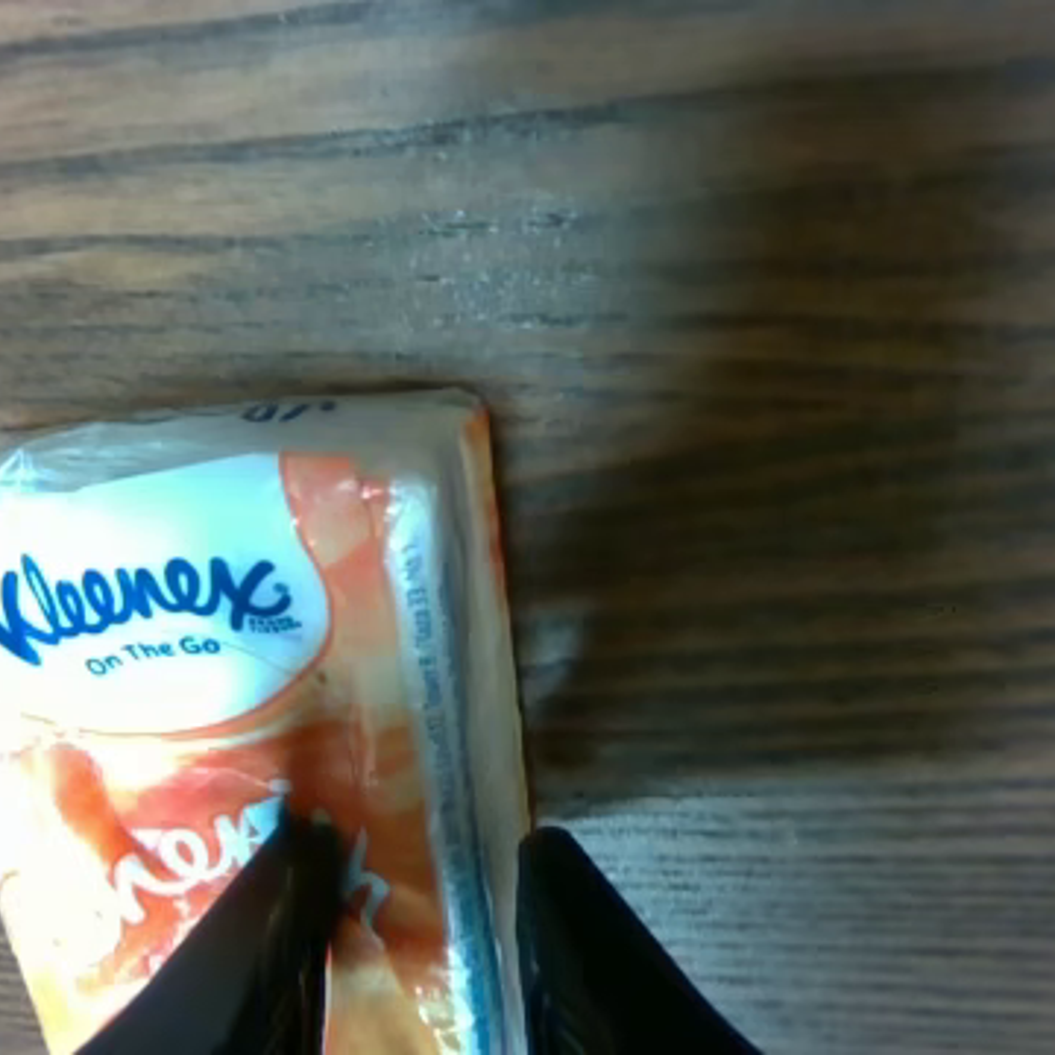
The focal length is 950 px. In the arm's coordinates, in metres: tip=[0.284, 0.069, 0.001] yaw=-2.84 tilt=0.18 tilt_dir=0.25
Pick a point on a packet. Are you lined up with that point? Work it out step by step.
Packet: at (186, 596)
Where the gripper would land: (432, 871)
Gap right in the image ≈ -0.019 m
Gap up in the image ≈ 0.034 m
Image right, in the arm's axes = (cos(yaw), sin(yaw)) = (cos(-2.84), sin(-2.84)) = (-0.955, -0.297)
Image up, in the arm's axes = (-sin(yaw), cos(yaw)) = (0.297, -0.955)
Move = gap right · image right + gap up · image up = -0.019 · (-0.955, -0.297) + 0.034 · (0.297, -0.955) = (0.028, -0.027) m
New position = tip + move = (0.284, 0.069) + (0.028, -0.027) = (0.312, 0.042) m
Distance to move = √(0.028² + (-0.027)²) = 0.039 m
Lined up (within 0.02 m)? 0.039 ≥ 0.02, so no
